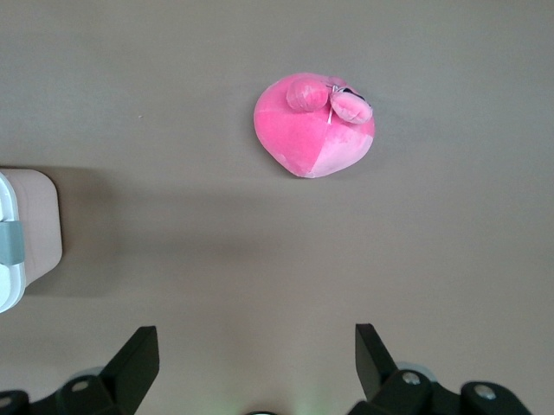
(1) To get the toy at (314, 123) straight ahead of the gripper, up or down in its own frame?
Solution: up
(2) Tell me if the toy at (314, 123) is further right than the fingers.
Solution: yes
